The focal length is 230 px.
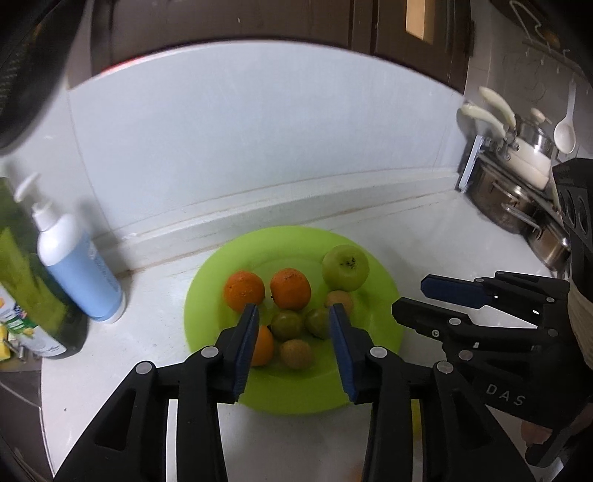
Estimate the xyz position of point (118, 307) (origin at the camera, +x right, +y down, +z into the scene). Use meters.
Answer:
(-0.200, 0.063, 0.197)

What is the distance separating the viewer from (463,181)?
1.448 ft

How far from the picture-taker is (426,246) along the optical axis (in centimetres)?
31.3

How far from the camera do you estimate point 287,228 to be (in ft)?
0.962

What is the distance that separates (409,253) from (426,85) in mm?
290

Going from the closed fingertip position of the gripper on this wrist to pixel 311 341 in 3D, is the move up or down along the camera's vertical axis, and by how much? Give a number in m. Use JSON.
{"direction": "down", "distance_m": 0.049}

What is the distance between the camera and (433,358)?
18.7 cm

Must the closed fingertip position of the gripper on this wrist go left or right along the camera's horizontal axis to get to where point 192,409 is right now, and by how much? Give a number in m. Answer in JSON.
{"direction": "left", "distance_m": 0.029}

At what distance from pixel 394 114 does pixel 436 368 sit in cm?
35.3

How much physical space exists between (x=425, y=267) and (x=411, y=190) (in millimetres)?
191

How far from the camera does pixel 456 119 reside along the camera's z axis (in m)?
0.334

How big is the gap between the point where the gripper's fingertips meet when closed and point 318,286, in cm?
12.2

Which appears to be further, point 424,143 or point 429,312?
point 424,143

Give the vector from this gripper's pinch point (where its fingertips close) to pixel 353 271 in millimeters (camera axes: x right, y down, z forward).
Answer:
(57, -16, 84)

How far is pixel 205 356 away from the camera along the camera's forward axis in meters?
0.075

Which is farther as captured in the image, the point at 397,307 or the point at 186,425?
the point at 397,307

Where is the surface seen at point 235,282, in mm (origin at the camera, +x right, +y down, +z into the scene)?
(-54, 29, 204)

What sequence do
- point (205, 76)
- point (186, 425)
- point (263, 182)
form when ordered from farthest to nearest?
1. point (263, 182)
2. point (205, 76)
3. point (186, 425)

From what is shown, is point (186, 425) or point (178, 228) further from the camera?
point (178, 228)

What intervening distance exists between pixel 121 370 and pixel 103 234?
0.553ft

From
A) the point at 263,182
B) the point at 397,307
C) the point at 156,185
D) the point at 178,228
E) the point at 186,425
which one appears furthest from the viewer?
the point at 263,182

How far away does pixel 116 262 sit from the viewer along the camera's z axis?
23.6 cm

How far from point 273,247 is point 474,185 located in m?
0.529

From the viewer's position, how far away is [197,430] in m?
0.043

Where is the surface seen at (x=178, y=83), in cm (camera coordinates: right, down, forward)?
(-11.2, -16.4, 15.6)

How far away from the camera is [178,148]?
20.4cm

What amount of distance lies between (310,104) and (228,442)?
1.164 feet
